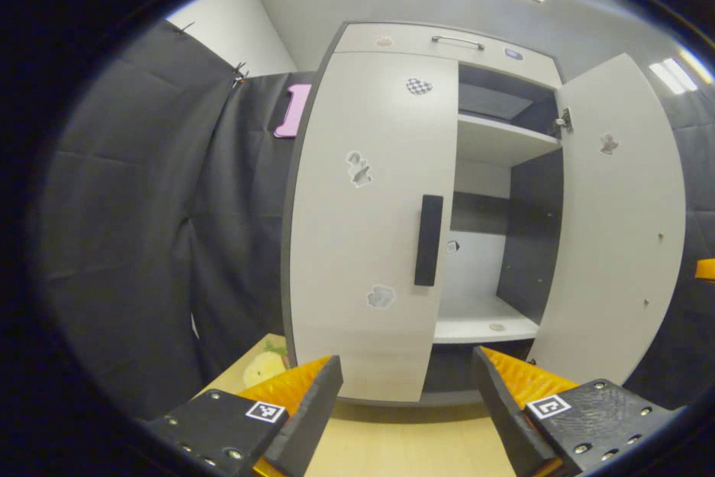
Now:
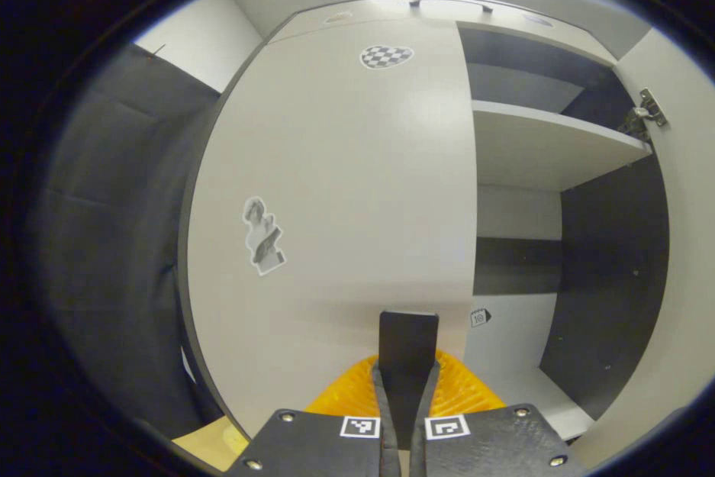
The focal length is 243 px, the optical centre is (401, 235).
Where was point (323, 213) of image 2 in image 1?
[392, 163]
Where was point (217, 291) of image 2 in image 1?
[323, 200]
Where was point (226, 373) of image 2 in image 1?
[311, 256]
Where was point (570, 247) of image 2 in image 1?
[513, 203]
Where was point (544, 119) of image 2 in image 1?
[500, 127]
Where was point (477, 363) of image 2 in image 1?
[451, 283]
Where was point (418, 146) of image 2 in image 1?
[433, 139]
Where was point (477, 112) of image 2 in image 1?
[461, 123]
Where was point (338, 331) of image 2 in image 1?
[395, 214]
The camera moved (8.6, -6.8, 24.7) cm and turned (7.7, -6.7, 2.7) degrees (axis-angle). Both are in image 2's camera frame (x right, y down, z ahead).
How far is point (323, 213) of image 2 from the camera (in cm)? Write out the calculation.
Same point in image 1: (392, 163)
Lens distortion: too large to triangulate
Estimated depth: about 17.5 cm
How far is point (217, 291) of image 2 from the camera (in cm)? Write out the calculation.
Same point in image 1: (323, 200)
Lens distortion: too large to triangulate
Estimated depth: about 17.7 cm
